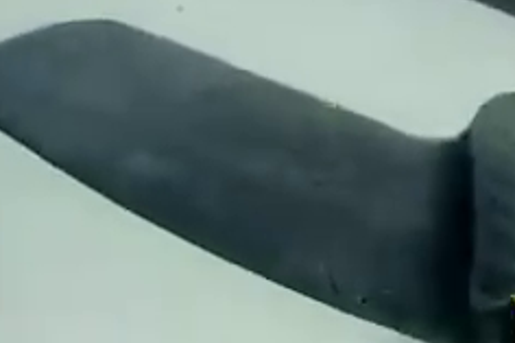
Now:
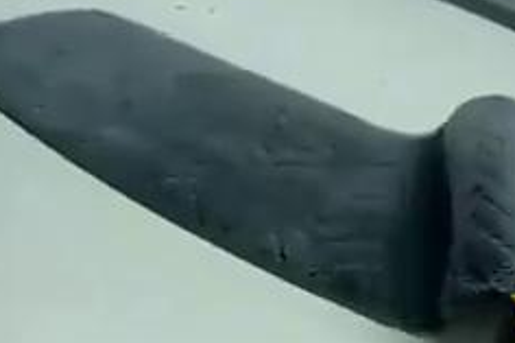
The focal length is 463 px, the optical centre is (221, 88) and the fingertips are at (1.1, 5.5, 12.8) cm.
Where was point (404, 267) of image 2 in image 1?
[426, 279]
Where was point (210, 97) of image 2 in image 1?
[229, 111]
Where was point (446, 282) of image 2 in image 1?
[470, 297]
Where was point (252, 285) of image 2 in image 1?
[261, 296]
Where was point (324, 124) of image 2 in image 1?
[345, 132]
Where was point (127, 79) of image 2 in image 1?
[143, 95]
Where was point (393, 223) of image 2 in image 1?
[416, 235]
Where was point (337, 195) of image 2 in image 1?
[359, 208]
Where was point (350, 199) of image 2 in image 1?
[372, 212]
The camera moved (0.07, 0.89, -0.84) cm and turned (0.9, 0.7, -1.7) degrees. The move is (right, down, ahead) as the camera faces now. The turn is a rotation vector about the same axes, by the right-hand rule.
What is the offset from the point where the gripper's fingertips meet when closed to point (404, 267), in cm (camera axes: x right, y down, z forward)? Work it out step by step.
In image 1: (426, 279)
Lens distortion: too large to triangulate
Depth by eye ≈ 21.8 cm
Right of the camera ≈ 9.7 cm
Down from the camera ≈ 9.4 cm
From the fingertips = (right, down, depth) - fingertips = (9.7, 9.4, 21.8) - (1.1, 5.5, 12.8) = (8.6, 3.9, 9.0) cm
If I closed now, would that point be between the fingertips? no
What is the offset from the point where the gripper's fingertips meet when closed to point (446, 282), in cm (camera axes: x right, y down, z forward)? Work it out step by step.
In image 1: (470, 297)
Lens distortion: too large to triangulate
Depth by eye ≈ 19.1 cm
Right of the camera ≈ 10.9 cm
Down from the camera ≈ 9.4 cm
From the fingertips = (right, down, depth) - fingertips = (10.9, 9.4, 19.1) - (1.1, 5.5, 12.8) = (9.8, 3.9, 6.3) cm
If I closed now, would that point be between the fingertips? no
